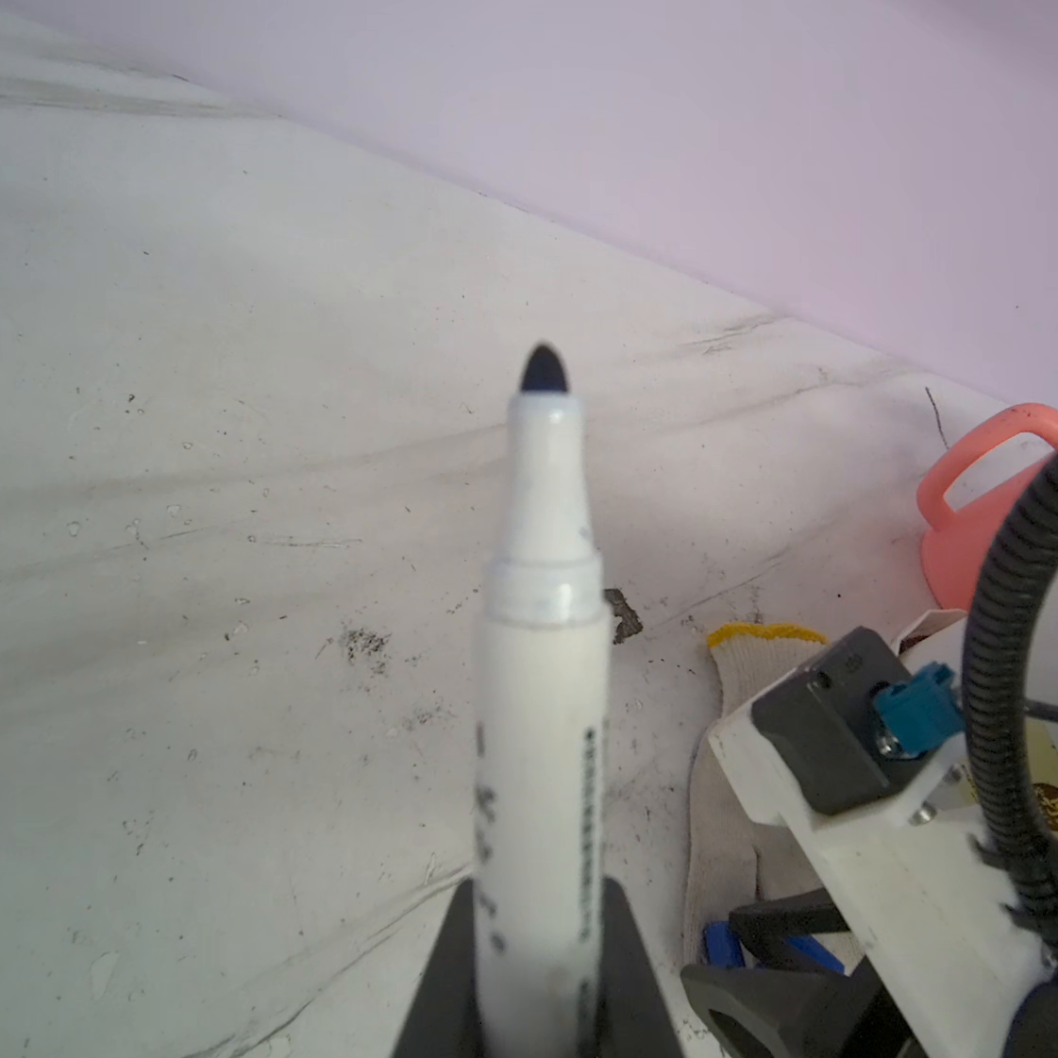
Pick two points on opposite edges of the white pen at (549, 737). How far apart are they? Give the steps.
Real size ≈ 1.2 cm
Opposite edges: (478, 735), (603, 740)
Apparent size = √((603 - 478)² + (740 - 735)²) = 125 px
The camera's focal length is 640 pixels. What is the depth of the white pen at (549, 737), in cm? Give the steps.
Distance from the camera = focal length · real size / apparent size = 640 · 1.2 / 125 = 6.1 cm
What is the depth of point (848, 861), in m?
0.155
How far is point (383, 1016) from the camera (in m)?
0.209
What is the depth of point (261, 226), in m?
0.342
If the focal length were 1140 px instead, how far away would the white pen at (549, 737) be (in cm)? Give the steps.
Distance from the camera = focal length · real size / apparent size = 1140 · 1.2 / 125 = 10.9 cm
